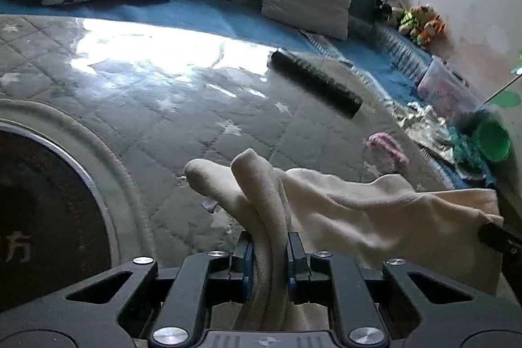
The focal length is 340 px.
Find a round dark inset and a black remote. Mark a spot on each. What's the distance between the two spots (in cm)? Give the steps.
Round dark inset: at (4, 224), depth ~ 18.3 cm
Black remote: at (288, 63), depth ~ 53.2 cm
Offset in the image plane ~ 29.8 cm
Depth offset = 53.2 - 18.3 = 34.9 cm
Total distance = sqrt(offset in the image plane**2 + depth offset**2) = sqrt(29.8**2 + 34.9**2) = 45.9 cm
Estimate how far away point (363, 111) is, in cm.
55.0
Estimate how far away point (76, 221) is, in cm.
21.6
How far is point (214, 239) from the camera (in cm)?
25.9
